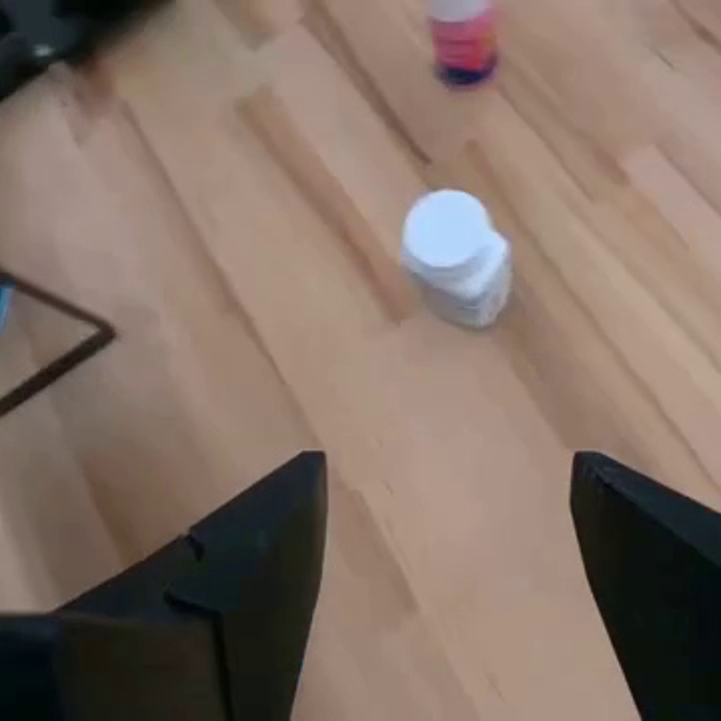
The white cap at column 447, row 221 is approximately 4.1 cm in width.
